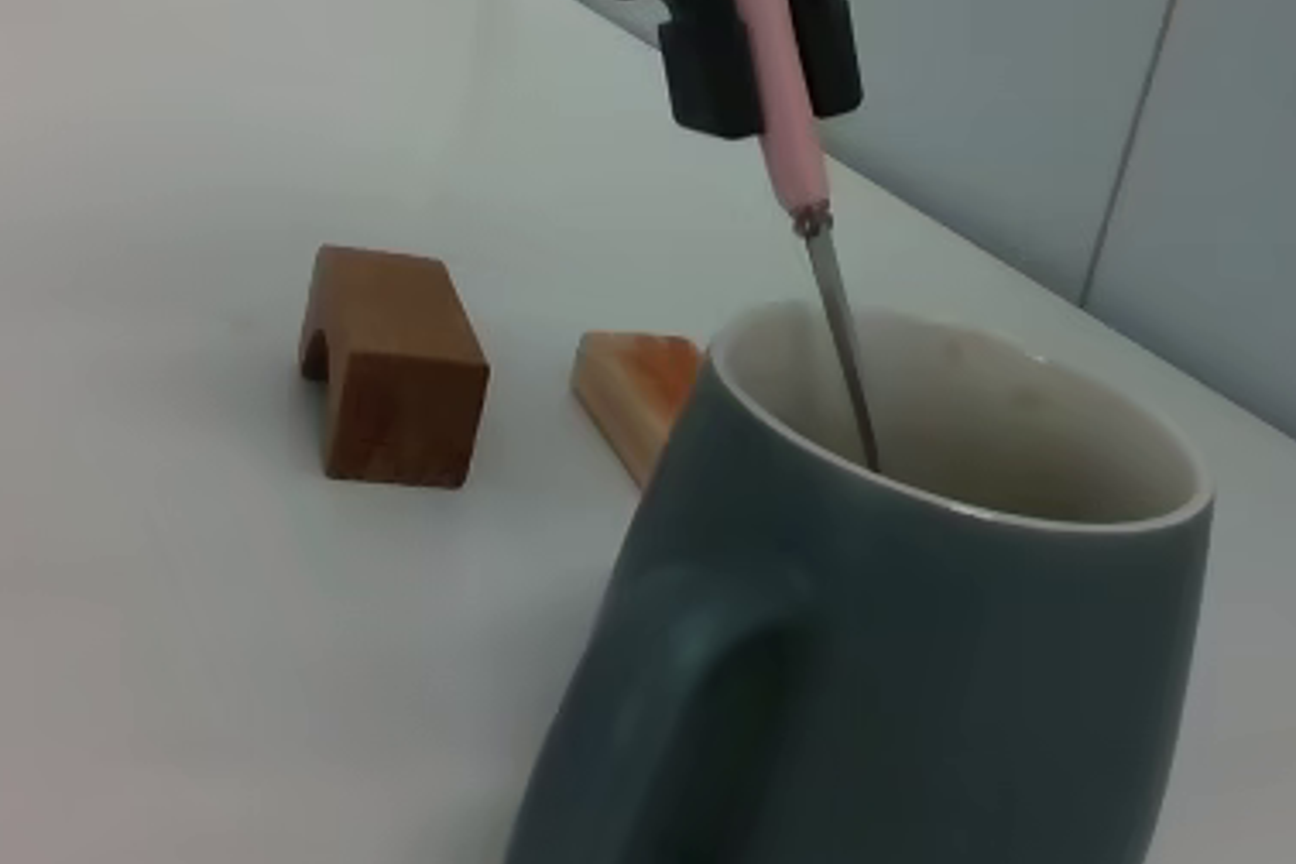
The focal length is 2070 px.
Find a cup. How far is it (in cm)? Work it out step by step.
Position in the image: (886, 766)
Edges: (604, 600), (1163, 786)
Size in the image = sqrt((1163 - 604)^2 + (786 - 600)^2) = 589 px
Physical size: about 8.6 cm
Depth = focal length * physical size / size in the image = 2070 * 8.6 / 589 = 30.2 cm
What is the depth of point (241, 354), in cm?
47.0
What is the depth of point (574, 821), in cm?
26.5
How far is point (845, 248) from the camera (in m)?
0.667
